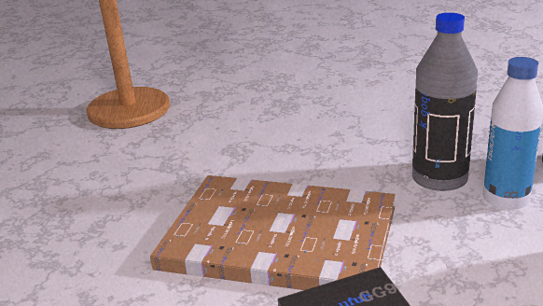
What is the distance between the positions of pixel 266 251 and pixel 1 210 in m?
0.336

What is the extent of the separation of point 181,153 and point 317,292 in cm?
40.0

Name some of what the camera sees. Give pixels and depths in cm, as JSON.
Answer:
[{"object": "book", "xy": [276, 233], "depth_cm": 68.2}, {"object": "bottle", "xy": [514, 137], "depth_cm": 67.1}]

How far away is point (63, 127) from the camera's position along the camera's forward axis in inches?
38.16

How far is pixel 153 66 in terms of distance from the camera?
1.148 metres

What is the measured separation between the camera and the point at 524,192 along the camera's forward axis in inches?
27.80

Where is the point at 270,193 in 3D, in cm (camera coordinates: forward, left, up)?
(74.8, 0.1, -4.6)

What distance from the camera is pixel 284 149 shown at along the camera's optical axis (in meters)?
0.868

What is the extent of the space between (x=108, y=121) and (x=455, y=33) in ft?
1.656

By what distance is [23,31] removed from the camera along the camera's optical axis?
1.352 meters

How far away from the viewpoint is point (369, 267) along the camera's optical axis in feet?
2.049

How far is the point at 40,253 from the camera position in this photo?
71.6 centimetres

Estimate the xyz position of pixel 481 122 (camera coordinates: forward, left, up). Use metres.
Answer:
(0.894, -0.291, 0.042)

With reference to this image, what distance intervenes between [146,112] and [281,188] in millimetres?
297

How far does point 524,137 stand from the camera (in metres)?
0.669
